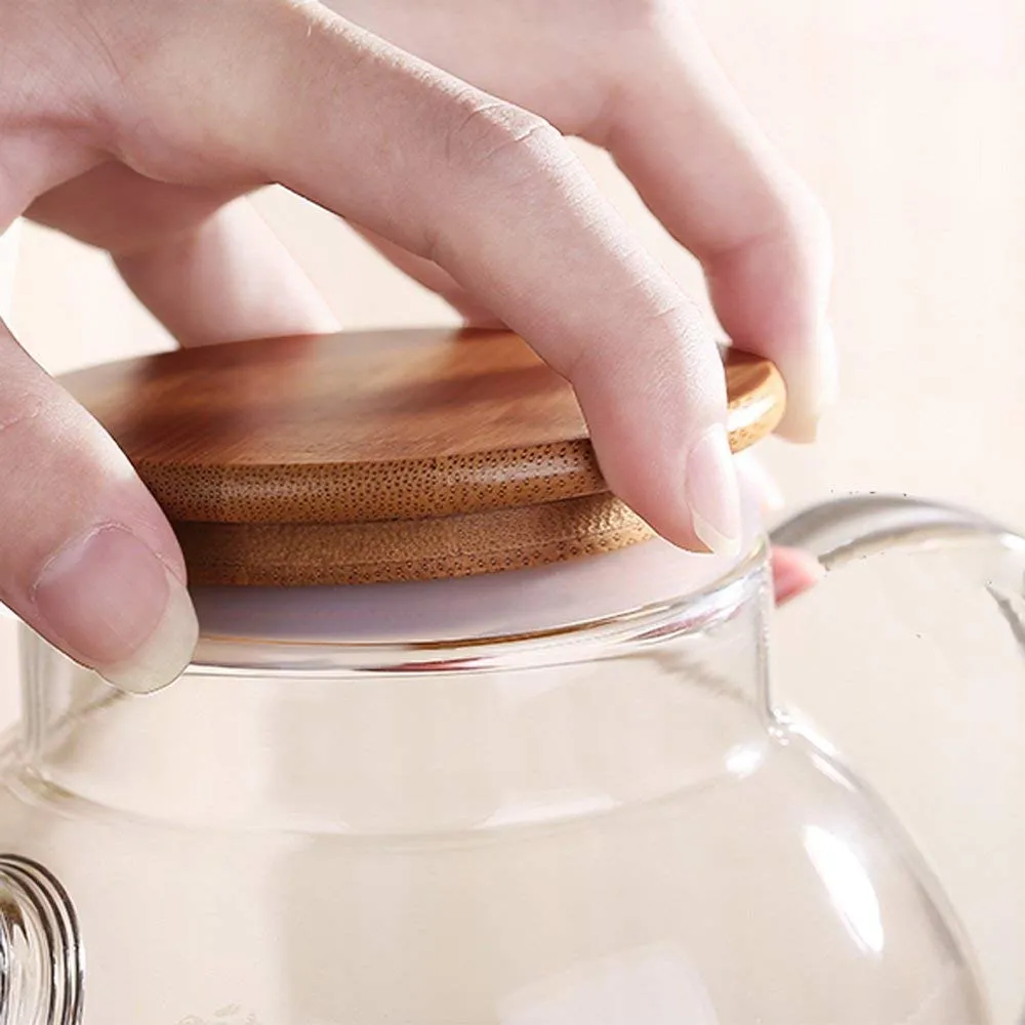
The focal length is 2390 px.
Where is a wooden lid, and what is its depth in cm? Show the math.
Location: (375, 452)
Edge pixels: (114, 437), (760, 437)
Apparent span = 760 − 114 = 646 px
True span ≈ 6.8 cm
Distance from the camera = focal length × true span / apparent span = 2390 × 6.8 / 646 = 25.2 cm
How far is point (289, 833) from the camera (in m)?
0.26
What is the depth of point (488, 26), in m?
0.35
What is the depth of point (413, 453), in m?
0.24
